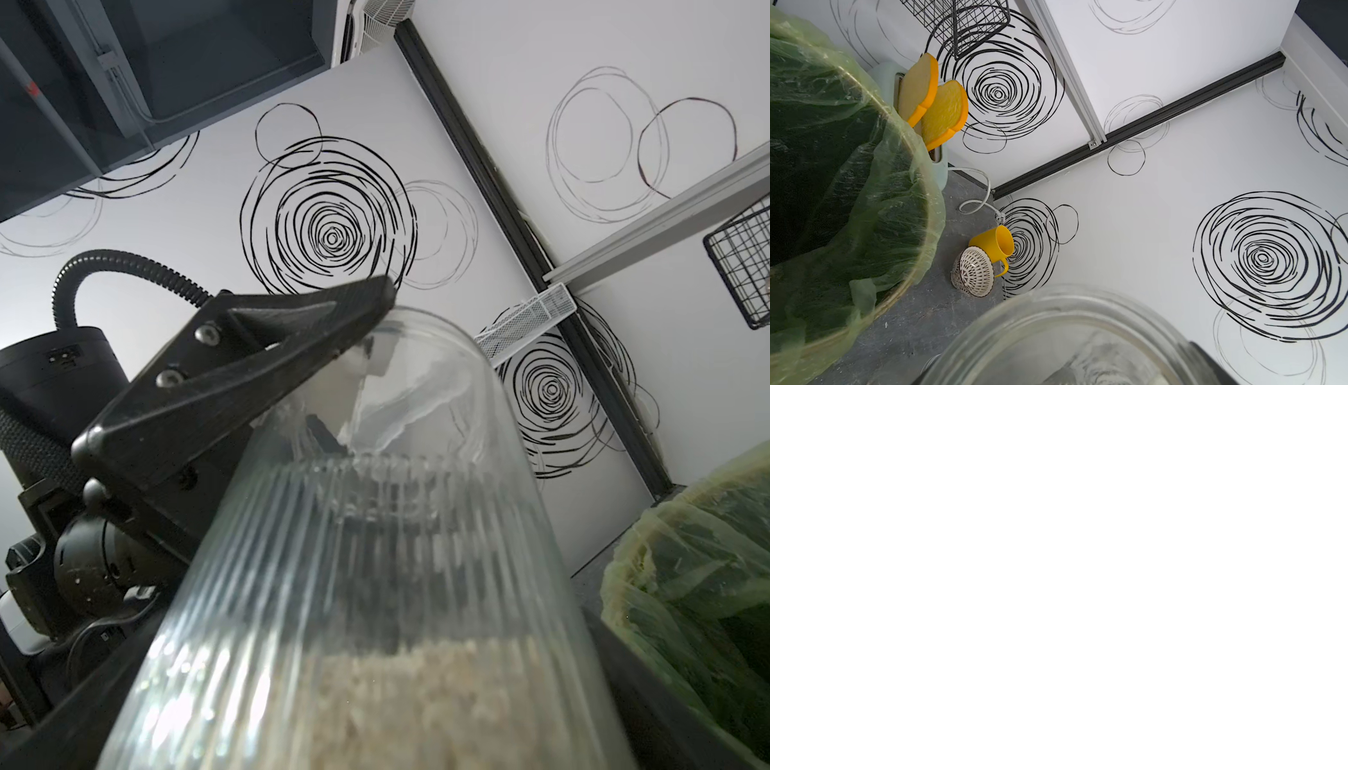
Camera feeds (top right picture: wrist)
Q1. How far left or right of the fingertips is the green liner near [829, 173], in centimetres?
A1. Left 25.1 cm

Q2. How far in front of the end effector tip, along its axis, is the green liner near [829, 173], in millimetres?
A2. 186 mm

